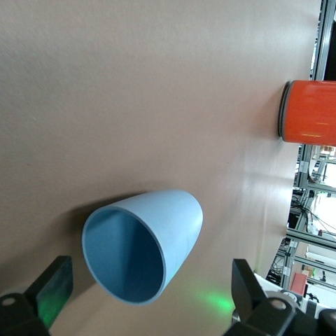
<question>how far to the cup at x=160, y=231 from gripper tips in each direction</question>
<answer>0.4 centimeters right, then 1.9 centimeters up, then 2.4 centimeters forward</answer>
